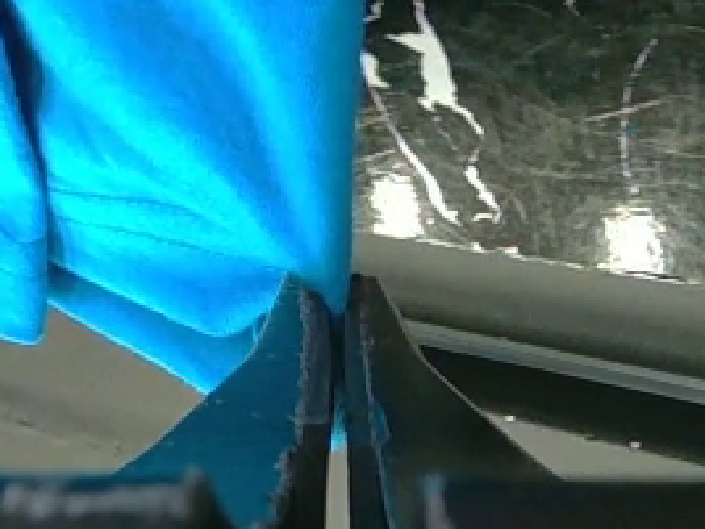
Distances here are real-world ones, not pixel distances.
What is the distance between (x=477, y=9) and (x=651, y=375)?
0.270 feet

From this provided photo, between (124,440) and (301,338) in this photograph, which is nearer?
(301,338)

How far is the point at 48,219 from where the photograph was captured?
0.655 feet

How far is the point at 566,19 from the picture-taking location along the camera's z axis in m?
0.153

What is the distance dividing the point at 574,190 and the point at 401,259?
47mm

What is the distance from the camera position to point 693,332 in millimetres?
184

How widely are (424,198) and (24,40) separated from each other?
0.078 m

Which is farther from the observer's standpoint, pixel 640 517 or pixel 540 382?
pixel 540 382

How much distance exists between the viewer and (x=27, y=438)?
1.185ft

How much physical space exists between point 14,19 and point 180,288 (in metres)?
0.057

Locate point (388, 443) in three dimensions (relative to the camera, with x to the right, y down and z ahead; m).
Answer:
(0.003, 0.015, 0.089)

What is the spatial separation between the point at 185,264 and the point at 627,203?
75 millimetres

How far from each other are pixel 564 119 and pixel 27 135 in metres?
0.099

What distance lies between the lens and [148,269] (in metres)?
0.182

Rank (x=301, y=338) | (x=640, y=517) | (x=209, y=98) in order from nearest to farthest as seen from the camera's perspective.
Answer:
(x=640, y=517) < (x=301, y=338) < (x=209, y=98)

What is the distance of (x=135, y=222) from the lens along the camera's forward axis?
0.182 metres

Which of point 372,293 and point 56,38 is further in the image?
point 56,38

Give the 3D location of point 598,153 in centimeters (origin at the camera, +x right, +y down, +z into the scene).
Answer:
(4.0, -1.8, 16.6)

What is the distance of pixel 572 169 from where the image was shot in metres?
0.171

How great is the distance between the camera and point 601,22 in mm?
151

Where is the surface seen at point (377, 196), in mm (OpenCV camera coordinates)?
(5, -13, 199)

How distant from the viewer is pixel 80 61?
0.558 feet

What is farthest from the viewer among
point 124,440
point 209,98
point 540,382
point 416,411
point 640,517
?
point 124,440
